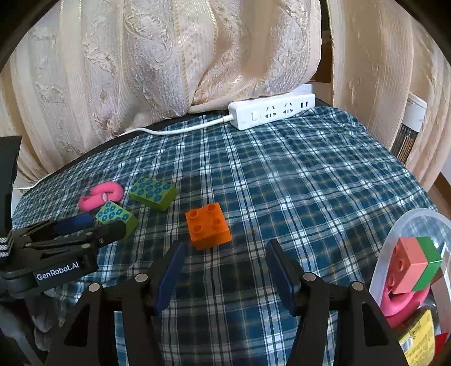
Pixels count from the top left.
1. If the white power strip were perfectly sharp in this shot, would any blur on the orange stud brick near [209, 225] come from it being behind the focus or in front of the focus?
in front of the focus
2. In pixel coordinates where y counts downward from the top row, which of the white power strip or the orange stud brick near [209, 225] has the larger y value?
the orange stud brick
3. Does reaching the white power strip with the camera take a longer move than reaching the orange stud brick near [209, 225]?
yes
